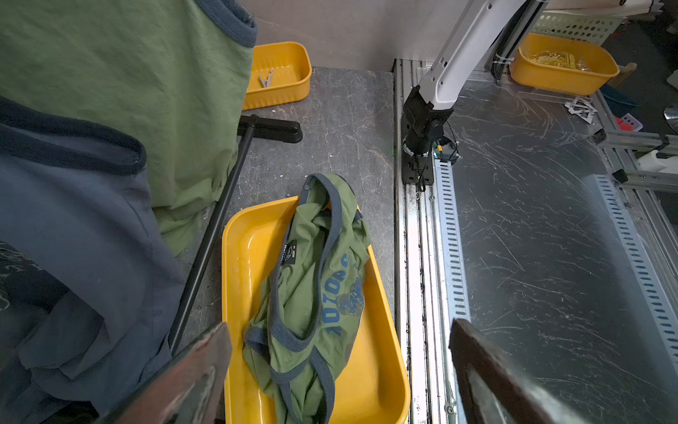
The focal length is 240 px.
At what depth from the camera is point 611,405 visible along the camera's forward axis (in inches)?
14.74

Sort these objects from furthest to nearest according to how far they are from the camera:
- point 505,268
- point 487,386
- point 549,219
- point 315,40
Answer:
point 315,40 → point 549,219 → point 505,268 → point 487,386

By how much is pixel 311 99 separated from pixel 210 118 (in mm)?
411

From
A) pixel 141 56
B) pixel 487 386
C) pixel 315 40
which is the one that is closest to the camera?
pixel 487 386

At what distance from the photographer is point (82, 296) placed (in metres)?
0.225

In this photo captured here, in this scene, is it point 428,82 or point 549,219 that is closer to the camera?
point 428,82

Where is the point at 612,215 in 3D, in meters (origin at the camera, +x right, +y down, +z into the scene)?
(0.597, 0.026, 0.517)

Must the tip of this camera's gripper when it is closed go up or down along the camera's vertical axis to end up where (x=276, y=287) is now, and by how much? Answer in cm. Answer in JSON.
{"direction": "down", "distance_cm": 6.8}

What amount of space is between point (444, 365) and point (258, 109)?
66.8 centimetres

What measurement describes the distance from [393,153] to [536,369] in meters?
0.461

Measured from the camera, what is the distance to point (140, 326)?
14.23 inches

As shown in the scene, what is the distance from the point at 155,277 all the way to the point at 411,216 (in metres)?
0.457

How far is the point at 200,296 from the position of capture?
432mm

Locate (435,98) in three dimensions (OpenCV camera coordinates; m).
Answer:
(0.176, -0.176, 0.428)

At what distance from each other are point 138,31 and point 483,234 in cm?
58.8

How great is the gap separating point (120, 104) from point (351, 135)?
0.456 m

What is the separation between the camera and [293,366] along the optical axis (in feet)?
0.992

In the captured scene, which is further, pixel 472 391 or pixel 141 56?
pixel 141 56

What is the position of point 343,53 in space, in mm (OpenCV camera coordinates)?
(17, -436, 740)

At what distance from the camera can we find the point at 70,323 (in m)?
0.306

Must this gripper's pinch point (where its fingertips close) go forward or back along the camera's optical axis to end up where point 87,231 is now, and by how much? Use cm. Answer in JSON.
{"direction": "forward", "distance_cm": 12.0}

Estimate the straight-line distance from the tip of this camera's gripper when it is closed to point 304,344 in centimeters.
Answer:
24.0

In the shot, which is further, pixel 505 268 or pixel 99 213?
pixel 505 268

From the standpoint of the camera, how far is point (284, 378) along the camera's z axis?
295 mm

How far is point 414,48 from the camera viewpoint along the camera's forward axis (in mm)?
711

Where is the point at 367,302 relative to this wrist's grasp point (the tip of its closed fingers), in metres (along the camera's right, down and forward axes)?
(0.050, 0.115, 0.324)

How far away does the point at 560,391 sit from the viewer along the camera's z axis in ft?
1.249
